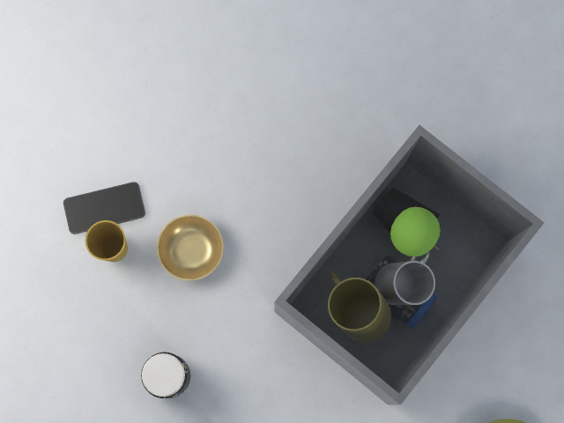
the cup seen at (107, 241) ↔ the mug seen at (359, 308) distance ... 48 centimeters
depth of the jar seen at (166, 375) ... 195 centimeters
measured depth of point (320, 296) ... 208 centimeters
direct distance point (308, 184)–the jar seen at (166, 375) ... 44 centimeters
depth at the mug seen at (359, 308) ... 197 centimeters
